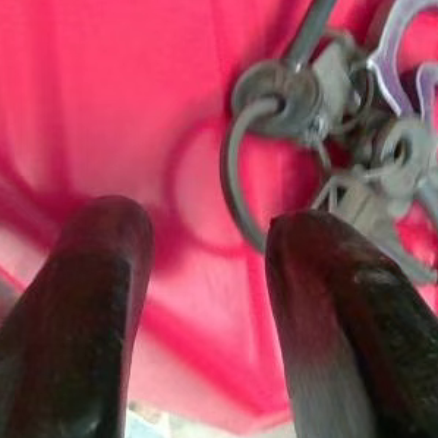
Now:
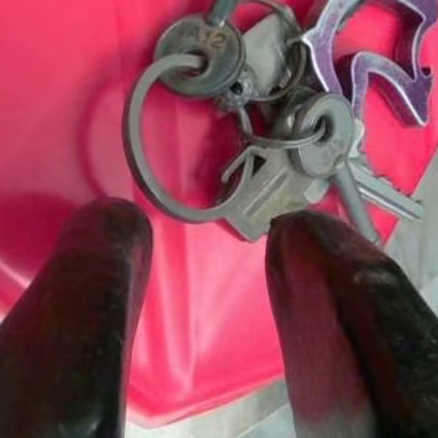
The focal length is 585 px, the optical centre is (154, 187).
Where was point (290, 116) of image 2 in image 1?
moved
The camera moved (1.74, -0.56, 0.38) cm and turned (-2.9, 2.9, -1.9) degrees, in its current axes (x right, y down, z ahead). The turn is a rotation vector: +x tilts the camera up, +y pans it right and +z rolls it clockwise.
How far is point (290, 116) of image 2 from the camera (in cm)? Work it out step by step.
In image 1: it moved, so can't triangulate
Depth ~ 12.7 cm
